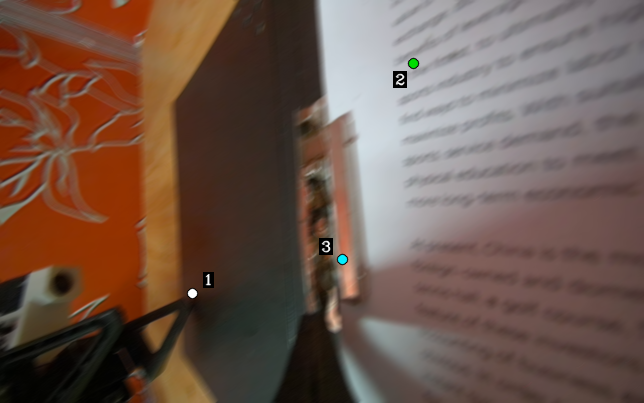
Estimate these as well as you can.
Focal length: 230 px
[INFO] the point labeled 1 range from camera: 255 millimetres
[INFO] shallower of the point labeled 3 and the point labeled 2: The point labeled 2
